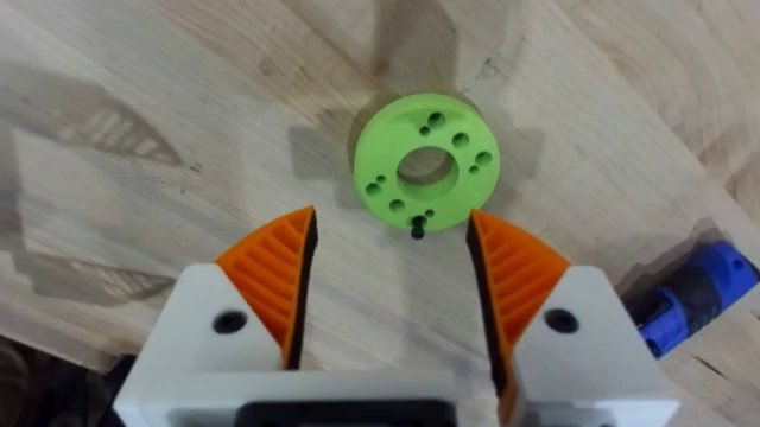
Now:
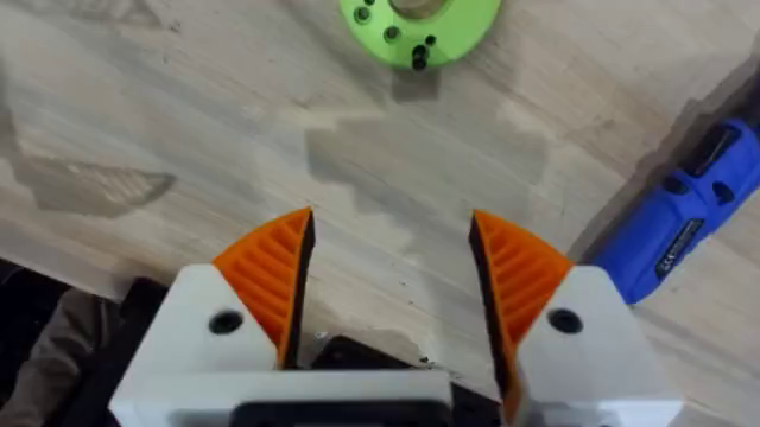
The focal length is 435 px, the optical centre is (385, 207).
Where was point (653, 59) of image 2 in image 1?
[612, 233]
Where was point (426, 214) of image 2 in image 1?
[405, 325]
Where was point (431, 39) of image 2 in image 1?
[430, 212]
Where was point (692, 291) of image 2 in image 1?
hidden
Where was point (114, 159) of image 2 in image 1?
[118, 261]
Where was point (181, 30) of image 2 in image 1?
[201, 170]
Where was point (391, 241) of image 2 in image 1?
[370, 343]
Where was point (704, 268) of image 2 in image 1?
hidden
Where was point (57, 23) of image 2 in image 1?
[81, 152]
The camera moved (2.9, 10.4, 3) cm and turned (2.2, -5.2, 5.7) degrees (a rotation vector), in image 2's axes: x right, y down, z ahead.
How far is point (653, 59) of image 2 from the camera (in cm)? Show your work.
In image 1: (612, 233)
Lens distortion: small
Without the rotation = (612, 233) rotated by (-2.2, 5.2, -5.7) degrees = (668, 226)
Parallax in y = 226 - 59 = 167 px
Pixels from centre = 226 - 207 = 19 px
Depth = (focal length * move down - pixels from centre * move ahead) / parallax = (435 * 10.4 - 19 * 3) / 167 = (4524 - 57) / 167 = 4467 / 167 = 26.7 cm
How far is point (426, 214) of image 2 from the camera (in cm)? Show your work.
In image 1: (405, 325)
Lens distortion: small
Without the rotation = (405, 325) rotated by (-2.2, 5.2, -5.7) degrees = (458, 340)
Parallax in y = 340 - 214 = 126 px
Pixels from centre = 340 - 207 = 133 px
Depth = (focal length * move down - pixels from centre * move ahead) / parallax = (435 * 10.4 - 133 * 3) / 126 = (4524 - 399) / 126 = 4125 / 126 = 32.7 cm
